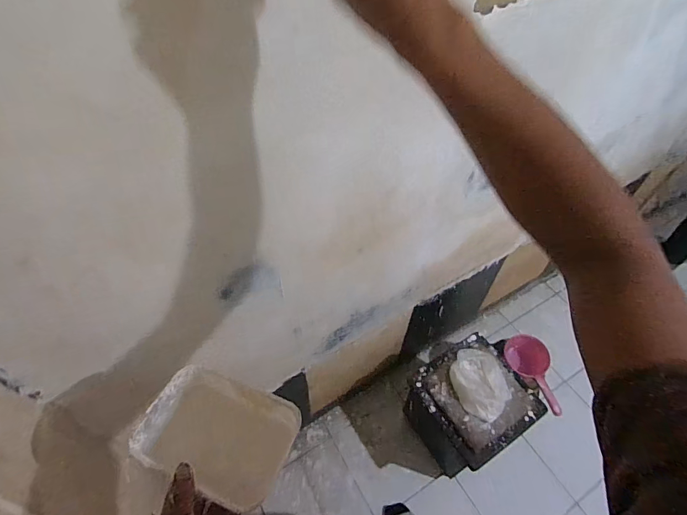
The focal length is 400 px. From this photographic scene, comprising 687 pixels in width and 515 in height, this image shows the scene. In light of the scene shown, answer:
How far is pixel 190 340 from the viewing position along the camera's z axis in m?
0.718

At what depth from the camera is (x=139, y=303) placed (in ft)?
1.866

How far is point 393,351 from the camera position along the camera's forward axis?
1376 mm

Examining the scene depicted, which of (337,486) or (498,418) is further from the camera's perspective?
(337,486)

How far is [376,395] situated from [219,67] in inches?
50.20

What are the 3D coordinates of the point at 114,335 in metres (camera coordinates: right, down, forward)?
(-0.335, 0.114, 0.591)

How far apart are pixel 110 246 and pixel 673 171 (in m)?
2.024

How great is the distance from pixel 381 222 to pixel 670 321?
0.519 meters

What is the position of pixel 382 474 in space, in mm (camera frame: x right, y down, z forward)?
(130, 712, 1308)

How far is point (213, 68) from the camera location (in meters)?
0.402

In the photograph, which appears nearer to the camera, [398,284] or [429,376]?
[398,284]

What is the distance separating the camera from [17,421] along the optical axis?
1.724 feet

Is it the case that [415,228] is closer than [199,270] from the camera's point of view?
No

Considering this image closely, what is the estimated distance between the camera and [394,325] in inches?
47.01

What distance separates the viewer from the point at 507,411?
3.577ft

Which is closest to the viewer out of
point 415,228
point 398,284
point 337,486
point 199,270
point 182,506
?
point 182,506

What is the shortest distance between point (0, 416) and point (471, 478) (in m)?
1.218

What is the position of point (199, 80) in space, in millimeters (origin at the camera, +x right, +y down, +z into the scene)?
(-146, -179, 402)

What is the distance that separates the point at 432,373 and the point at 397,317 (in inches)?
7.57

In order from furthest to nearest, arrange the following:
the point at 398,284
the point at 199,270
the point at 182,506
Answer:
the point at 398,284 > the point at 199,270 > the point at 182,506

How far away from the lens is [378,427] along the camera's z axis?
1424mm

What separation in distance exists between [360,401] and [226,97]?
4.061 feet

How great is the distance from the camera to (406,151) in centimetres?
63.8
